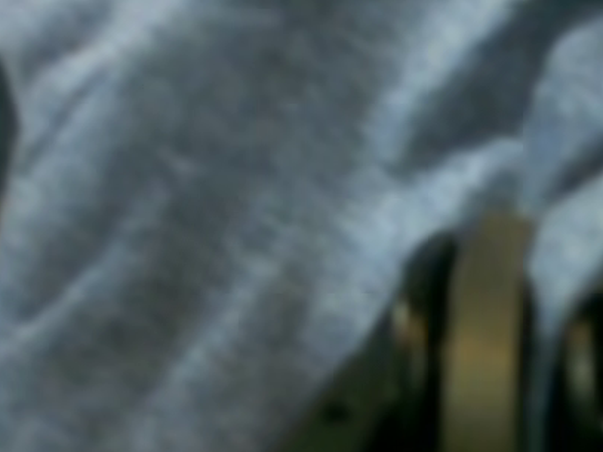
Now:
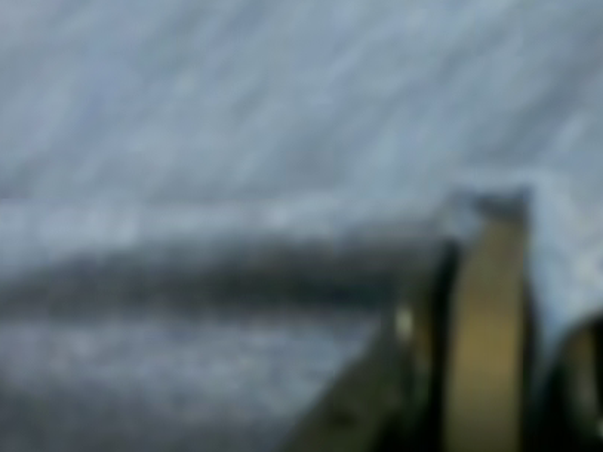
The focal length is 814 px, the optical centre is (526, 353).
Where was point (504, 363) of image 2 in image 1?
moved
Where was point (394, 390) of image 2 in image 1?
on the gripper
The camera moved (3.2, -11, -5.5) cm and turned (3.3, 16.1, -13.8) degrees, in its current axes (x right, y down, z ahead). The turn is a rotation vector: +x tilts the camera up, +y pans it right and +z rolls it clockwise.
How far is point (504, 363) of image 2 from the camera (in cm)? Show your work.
Match in image 1: it moved, so can't triangulate
Depth by eye ≈ 9.0 cm
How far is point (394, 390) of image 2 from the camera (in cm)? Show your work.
Match in image 1: it moves with the camera, so can't triangulate
Depth by eye ≈ 9.1 cm
